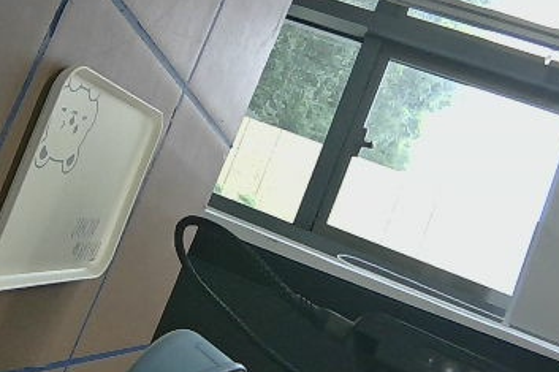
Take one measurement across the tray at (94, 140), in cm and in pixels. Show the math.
True size ≈ 22.5 cm
Edge pixels: (35, 285), (116, 85)
Apparent size = √((116 − 35)² + (285 − 85)²) = 216 px
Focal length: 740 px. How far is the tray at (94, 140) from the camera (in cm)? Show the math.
Distance = focal length × true size ÷ apparent size = 740 × 22.5 ÷ 216 = 77.1 cm
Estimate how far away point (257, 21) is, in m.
1.26
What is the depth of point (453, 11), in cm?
137.0
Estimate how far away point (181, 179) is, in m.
1.16
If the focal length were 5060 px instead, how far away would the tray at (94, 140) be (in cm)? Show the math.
Distance = focal length × true size ÷ apparent size = 5060 × 22.5 ÷ 216 = 527.1 cm
